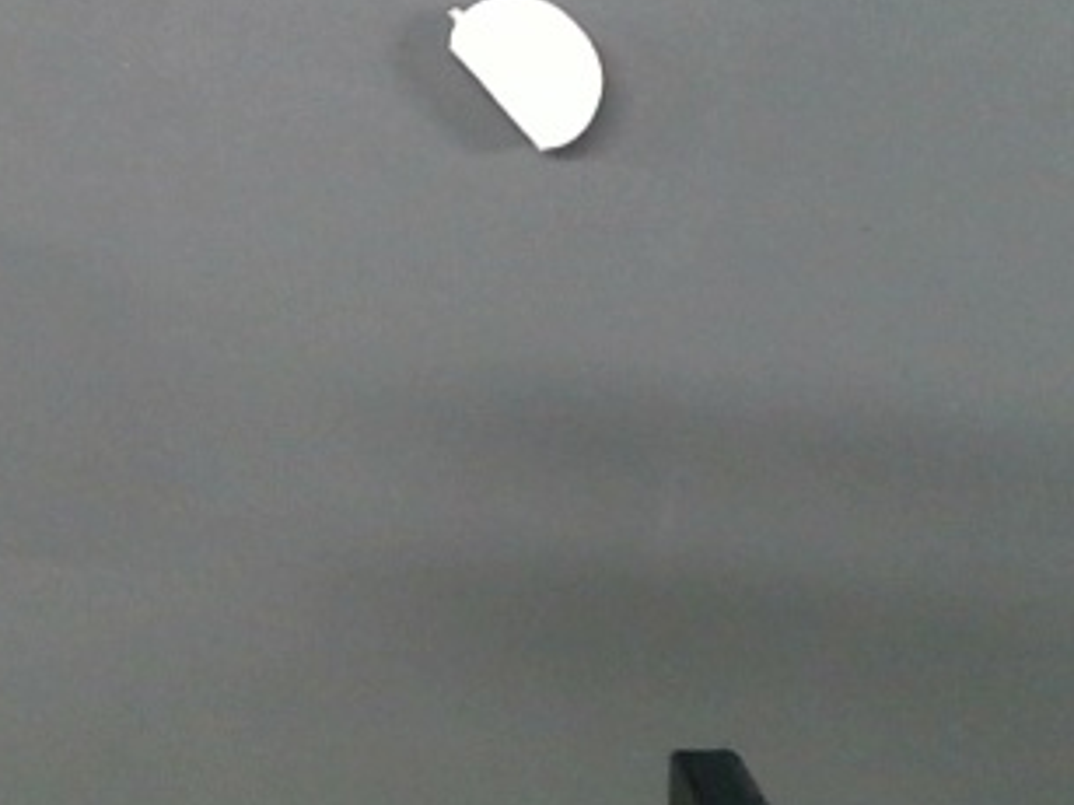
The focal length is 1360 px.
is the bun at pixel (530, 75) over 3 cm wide yes
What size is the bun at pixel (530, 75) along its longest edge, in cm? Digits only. 6.5
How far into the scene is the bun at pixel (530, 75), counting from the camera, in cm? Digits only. 53.3
